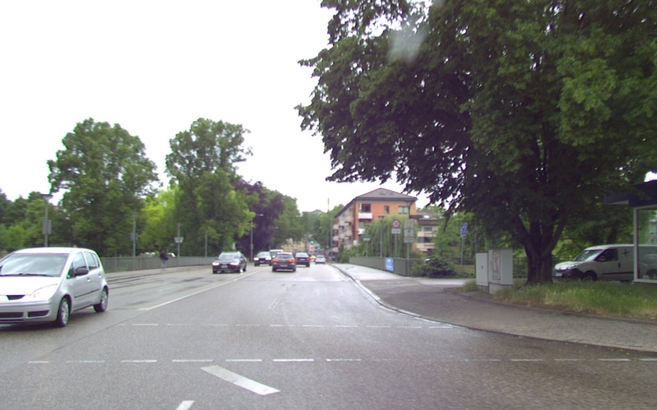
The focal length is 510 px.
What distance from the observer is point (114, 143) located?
75.3 metres

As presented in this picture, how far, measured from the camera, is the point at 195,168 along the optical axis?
263ft

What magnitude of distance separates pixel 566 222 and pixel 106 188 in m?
65.6

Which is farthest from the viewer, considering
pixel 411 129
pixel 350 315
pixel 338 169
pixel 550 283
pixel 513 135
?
pixel 411 129

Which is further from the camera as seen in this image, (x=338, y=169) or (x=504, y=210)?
(x=338, y=169)

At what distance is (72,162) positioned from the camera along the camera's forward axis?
7570 centimetres

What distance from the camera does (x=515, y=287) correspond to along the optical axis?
15.1 meters

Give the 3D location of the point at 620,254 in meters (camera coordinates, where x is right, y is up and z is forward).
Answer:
(12.86, -2.16, 22.31)

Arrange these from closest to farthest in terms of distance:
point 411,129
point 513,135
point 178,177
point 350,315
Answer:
point 350,315, point 513,135, point 411,129, point 178,177

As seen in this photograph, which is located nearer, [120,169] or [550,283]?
[550,283]

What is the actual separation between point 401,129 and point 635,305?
9.16 m

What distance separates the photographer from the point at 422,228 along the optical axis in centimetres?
2939

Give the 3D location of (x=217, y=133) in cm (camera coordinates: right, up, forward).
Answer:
(-1677, 1038, 7781)

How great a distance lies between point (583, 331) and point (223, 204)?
225ft

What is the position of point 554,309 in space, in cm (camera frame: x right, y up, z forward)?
(540, -244, 1200)

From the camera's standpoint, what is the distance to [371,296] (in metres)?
16.8

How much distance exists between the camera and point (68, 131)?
7208 centimetres

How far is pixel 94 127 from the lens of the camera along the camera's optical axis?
73807 millimetres

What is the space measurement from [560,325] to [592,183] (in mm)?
8242

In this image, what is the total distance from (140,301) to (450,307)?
7.88 meters

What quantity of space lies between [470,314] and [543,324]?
1979 millimetres

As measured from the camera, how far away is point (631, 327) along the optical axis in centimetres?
966
